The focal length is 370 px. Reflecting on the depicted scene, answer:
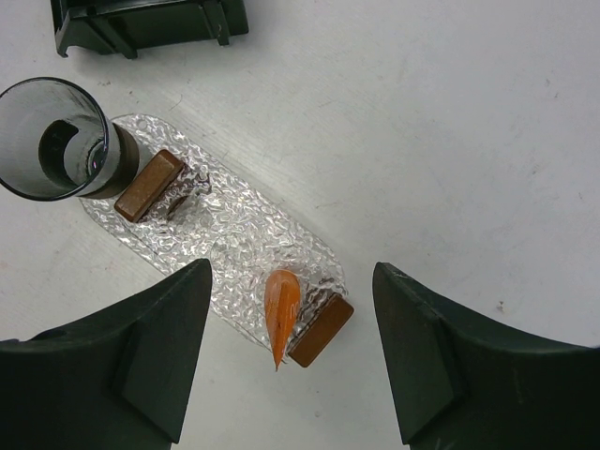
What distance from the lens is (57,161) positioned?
0.299m

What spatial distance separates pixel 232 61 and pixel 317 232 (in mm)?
186

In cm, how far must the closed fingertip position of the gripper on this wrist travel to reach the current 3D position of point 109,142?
17.1

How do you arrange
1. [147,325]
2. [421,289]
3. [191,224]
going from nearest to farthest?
[147,325] < [421,289] < [191,224]

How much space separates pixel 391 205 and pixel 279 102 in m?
0.149

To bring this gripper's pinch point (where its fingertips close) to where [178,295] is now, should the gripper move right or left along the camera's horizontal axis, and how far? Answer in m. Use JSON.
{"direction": "left", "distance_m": 0.033}

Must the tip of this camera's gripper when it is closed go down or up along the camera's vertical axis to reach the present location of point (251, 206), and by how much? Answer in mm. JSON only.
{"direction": "up", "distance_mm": 35}

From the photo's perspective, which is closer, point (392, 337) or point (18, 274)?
point (392, 337)

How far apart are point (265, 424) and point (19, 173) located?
0.299 metres

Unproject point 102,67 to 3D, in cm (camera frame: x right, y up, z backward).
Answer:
(-18.9, 15.1, -35.4)

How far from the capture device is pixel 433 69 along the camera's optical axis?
366 millimetres

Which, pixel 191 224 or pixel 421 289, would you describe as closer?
pixel 421 289

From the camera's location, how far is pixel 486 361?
0.203ft

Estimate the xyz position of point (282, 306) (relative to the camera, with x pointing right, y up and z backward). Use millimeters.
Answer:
(-9, -50, -224)

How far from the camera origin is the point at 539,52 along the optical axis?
0.370 m

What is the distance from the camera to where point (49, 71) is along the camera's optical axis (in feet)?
1.157

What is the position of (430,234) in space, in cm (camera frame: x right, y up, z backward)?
(13.1, -1.1, -36.3)

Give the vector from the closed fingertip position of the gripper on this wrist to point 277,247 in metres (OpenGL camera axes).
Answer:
(-0.017, -0.004, -0.205)

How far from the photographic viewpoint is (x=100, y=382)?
0.066 meters

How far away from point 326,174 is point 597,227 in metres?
0.280

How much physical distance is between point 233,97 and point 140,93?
9.1 cm

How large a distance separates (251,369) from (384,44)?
0.345 meters

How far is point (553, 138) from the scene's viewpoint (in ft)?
1.211

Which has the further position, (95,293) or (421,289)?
(95,293)

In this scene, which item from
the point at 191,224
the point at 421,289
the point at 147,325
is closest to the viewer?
the point at 147,325

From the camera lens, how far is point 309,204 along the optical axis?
36.0 centimetres

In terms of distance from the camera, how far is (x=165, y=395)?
0.099 metres
